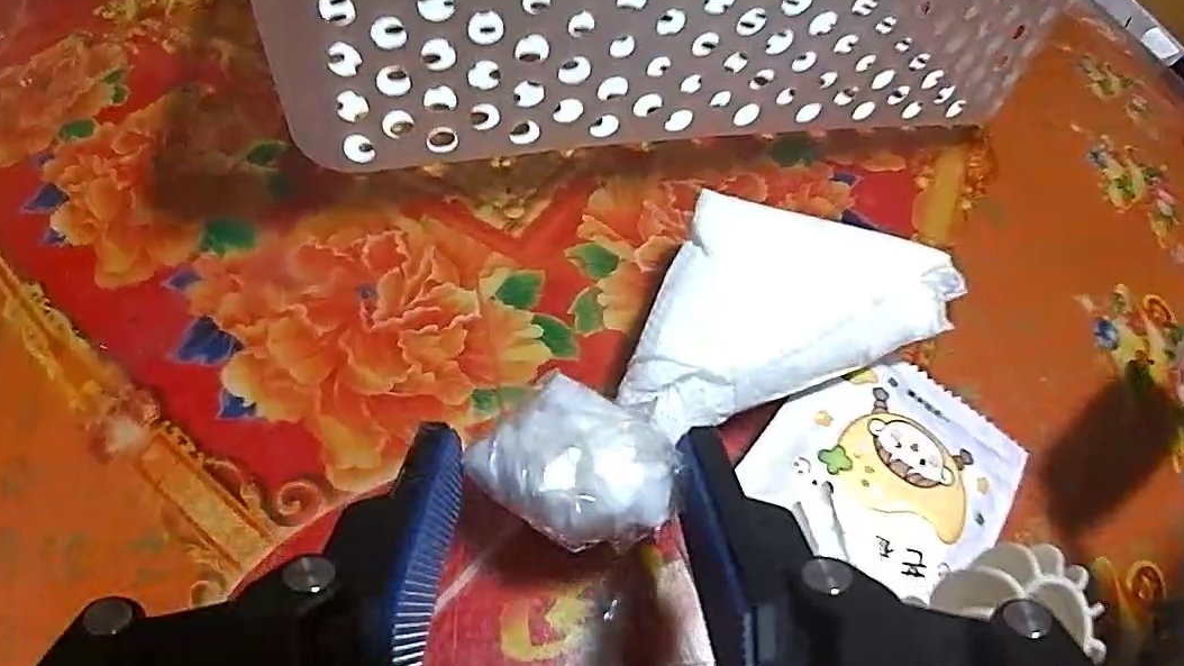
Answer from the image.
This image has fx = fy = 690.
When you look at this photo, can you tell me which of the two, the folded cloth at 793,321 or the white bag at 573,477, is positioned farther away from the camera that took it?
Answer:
folded cloth
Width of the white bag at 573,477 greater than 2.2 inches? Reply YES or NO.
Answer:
NO.
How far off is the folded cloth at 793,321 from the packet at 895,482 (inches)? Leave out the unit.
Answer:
2
